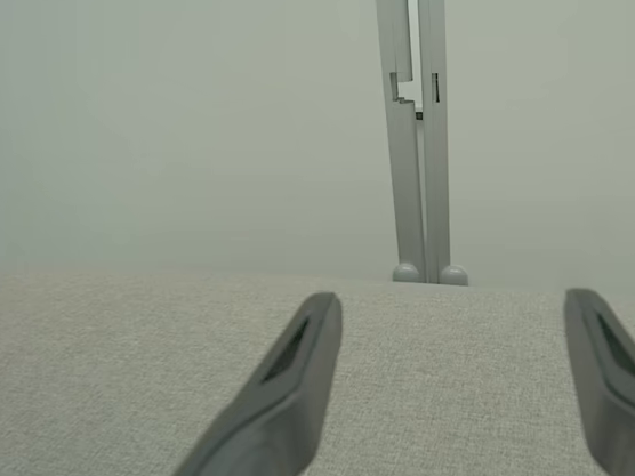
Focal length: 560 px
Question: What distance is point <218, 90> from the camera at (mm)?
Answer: approximately 820 mm

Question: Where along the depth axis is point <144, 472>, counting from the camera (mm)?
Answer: approximately 309 mm

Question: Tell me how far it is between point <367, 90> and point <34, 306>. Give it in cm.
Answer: approximately 44.5 cm

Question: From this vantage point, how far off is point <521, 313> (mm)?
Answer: approximately 411 mm

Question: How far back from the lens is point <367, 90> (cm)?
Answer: approximately 74.1 cm

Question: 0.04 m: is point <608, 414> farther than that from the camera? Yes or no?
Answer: yes

